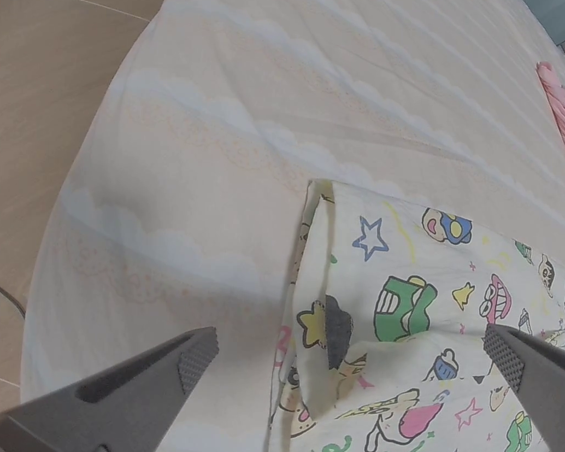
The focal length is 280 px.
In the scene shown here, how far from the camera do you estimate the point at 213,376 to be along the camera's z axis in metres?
0.123

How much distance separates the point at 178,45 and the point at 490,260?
0.918 feet

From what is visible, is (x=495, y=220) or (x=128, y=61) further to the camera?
(x=495, y=220)

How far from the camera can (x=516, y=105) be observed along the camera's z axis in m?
0.312

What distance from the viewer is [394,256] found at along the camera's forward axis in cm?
15.7

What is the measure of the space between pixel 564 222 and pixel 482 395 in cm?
32.7

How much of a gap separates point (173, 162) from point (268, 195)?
51 mm

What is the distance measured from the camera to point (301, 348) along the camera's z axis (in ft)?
0.425

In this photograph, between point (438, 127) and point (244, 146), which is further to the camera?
point (438, 127)

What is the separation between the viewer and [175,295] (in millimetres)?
126

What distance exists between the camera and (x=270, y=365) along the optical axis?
0.430ft

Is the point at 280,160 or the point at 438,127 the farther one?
the point at 438,127

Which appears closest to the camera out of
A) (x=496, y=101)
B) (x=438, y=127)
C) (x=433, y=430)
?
(x=433, y=430)

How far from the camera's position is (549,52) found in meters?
0.600

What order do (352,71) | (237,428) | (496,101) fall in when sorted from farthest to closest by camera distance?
1. (496,101)
2. (352,71)
3. (237,428)

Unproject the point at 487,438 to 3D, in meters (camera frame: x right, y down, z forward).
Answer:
(0.145, 0.173, 0.156)

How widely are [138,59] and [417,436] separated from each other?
0.277m

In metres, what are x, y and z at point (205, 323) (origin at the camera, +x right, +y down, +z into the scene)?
(-0.035, 0.044, 0.127)

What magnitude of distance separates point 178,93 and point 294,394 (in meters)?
0.163

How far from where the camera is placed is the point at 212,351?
100 millimetres

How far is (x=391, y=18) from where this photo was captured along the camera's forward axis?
230mm

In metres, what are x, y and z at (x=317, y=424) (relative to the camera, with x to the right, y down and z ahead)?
(0.012, 0.094, 0.121)

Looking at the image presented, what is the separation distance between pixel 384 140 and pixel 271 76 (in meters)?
0.089
